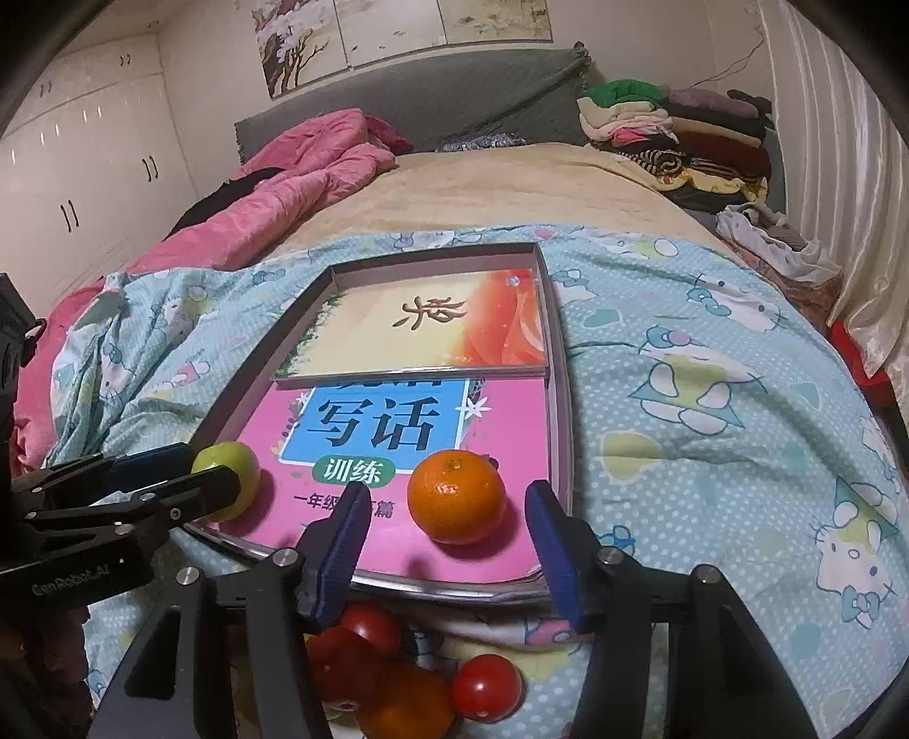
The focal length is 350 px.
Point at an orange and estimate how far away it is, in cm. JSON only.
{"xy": [455, 493], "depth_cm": 13.0}
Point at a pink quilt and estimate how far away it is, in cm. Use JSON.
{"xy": [333, 155], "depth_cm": 115.3}
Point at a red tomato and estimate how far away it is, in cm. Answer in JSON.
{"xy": [487, 688], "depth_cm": 9.3}
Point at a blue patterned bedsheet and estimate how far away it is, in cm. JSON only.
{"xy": [727, 440], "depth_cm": 14.8}
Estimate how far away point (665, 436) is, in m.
0.160
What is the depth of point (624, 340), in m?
0.219
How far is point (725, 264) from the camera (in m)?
0.288
